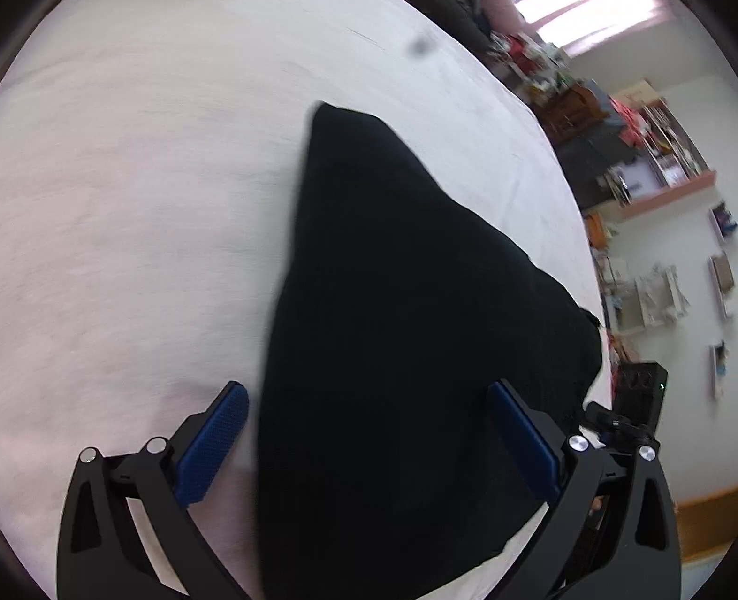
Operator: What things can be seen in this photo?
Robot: A dark piece of fabric, a white cloth-covered surface, a gripper with blue pads, and cluttered shelves in the background.
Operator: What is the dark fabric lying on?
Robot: The dark fabric is lying on a white cloth-covered surface.
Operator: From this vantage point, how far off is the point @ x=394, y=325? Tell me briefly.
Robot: Looks like 129 millimetres.
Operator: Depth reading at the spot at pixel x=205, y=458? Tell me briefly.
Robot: Roughly 66 millimetres from the viewpoint.
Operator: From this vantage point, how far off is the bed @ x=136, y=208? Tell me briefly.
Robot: The depth is 91 millimetres.
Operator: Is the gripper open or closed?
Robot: It is open.
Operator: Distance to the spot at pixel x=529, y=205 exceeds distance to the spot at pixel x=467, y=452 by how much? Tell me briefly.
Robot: The spot at pixel x=529, y=205 is 313 millimetres farther back.
